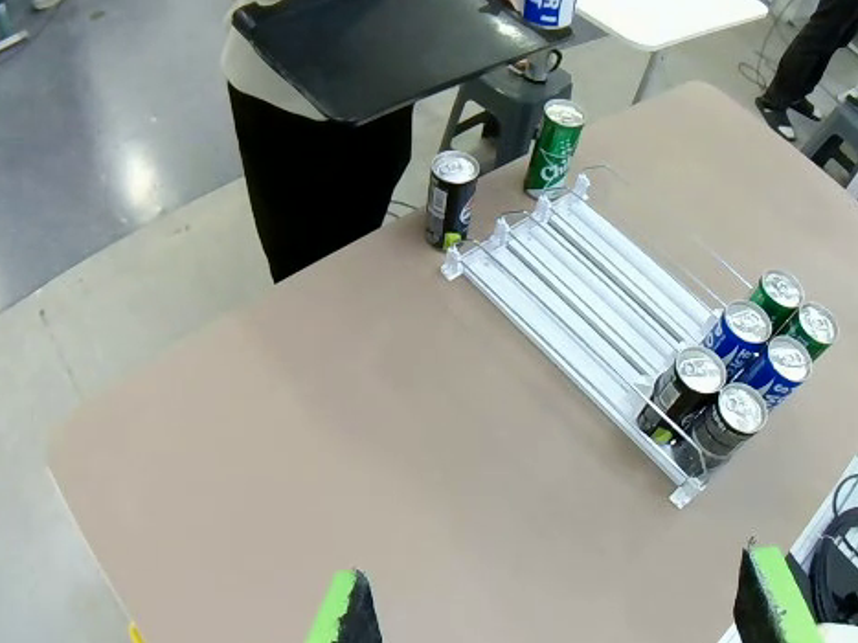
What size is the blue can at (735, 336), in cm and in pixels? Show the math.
Real size ~ 6.1 cm
Edges: (718, 354), (761, 311)
Size in pixels = sqrt((761 - 718)**2 + (354 - 311)**2) = 61 px
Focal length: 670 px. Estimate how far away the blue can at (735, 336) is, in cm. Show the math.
Distance from the camera = focal length * real size / size in pixels = 670 * 6.1 / 61 = 67.0 cm
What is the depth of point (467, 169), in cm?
69.9
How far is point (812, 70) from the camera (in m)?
2.402
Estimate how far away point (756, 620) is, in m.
0.116
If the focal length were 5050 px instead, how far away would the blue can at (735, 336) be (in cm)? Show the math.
Distance from the camera = focal length * real size / size in pixels = 5050 * 6.1 / 61 = 505.0 cm
